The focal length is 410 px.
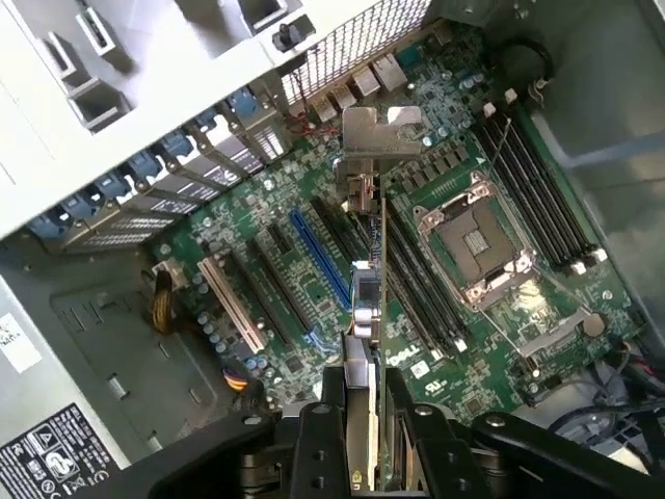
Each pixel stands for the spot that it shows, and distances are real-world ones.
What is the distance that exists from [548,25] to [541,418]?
31.0 centimetres

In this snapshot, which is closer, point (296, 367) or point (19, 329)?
point (19, 329)

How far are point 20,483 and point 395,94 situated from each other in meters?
0.34

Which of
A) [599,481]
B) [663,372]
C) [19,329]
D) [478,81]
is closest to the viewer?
[599,481]

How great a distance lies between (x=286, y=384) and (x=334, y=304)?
7.8 centimetres

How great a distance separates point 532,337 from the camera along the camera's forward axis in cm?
34.2

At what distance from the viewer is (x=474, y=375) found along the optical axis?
0.34 m

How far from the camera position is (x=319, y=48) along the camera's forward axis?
0.21 meters

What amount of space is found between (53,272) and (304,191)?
0.18 metres

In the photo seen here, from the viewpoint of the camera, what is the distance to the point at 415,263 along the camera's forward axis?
0.34m

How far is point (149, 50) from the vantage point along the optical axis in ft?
1.10

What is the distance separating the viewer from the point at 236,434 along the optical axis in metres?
0.09

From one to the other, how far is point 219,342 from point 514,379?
249 mm

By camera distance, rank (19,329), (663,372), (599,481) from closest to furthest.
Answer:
(599,481), (19,329), (663,372)

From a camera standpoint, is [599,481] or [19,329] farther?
[19,329]

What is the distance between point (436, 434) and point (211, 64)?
0.559ft

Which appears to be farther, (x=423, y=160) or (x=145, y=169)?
(x=423, y=160)

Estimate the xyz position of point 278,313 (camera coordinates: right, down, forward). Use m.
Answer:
(-0.043, 0.049, 0.338)

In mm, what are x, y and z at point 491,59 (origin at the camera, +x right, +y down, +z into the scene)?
(127, -154, 322)

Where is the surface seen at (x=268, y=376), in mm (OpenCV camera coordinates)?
(-52, 101, 338)

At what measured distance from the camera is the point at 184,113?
18.1 centimetres

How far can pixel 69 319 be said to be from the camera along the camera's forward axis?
21.4 centimetres

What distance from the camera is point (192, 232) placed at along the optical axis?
1.097 ft
